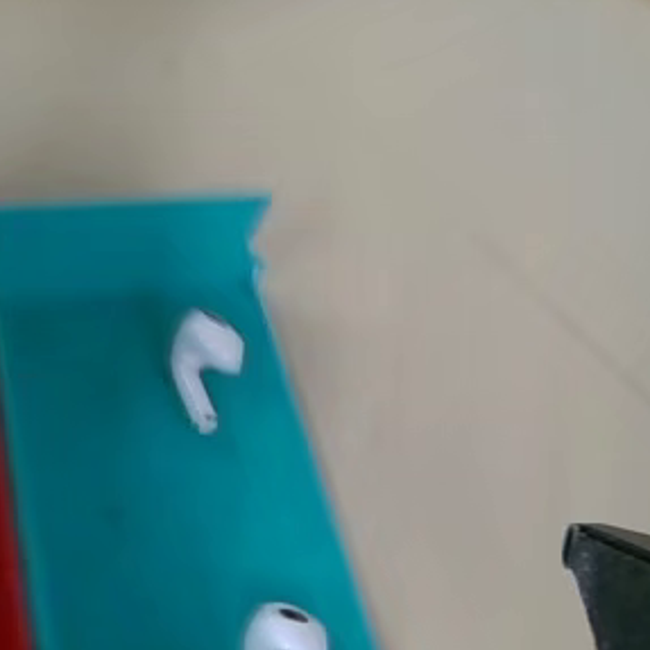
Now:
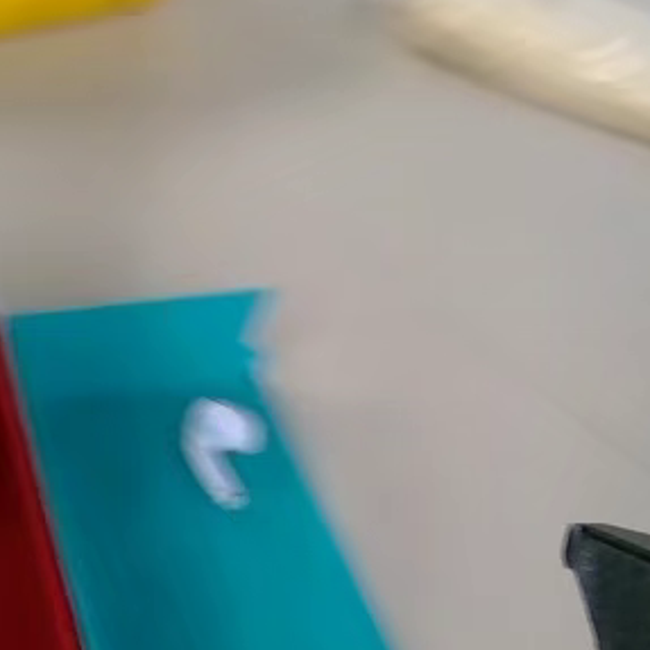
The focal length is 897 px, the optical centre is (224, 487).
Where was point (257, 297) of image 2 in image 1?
[255, 205]
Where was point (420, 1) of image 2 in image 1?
out of view
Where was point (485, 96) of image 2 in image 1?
out of view
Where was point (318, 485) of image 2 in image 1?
[305, 412]
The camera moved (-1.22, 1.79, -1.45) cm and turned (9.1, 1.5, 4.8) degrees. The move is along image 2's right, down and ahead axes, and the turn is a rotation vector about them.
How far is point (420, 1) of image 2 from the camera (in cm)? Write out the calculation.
Same point in image 1: out of view, so can't triangulate
Depth ≈ 47.5 cm
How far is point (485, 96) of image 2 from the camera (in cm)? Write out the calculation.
Same point in image 1: out of view, so can't triangulate
Depth ≈ 46.2 cm
